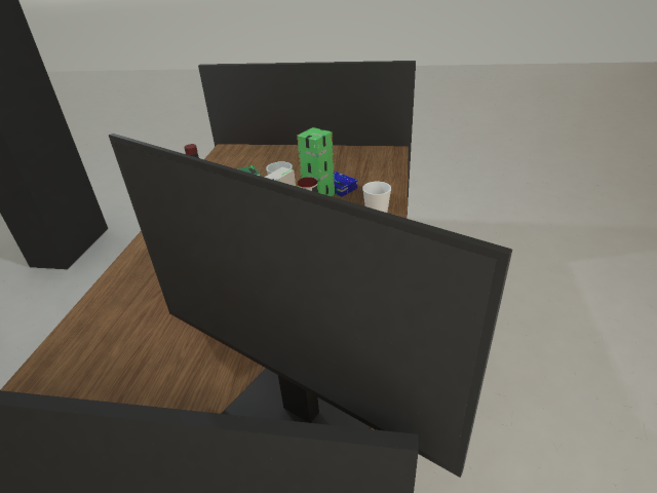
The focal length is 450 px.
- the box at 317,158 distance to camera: 4 ft.
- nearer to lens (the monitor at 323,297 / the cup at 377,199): The monitor.
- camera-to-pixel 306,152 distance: 4 ft.
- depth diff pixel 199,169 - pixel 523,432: -3 ft.
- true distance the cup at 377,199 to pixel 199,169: 2 ft.
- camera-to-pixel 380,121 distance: 5 ft.
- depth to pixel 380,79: 5 ft.
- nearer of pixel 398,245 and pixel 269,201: Pixel 398,245.
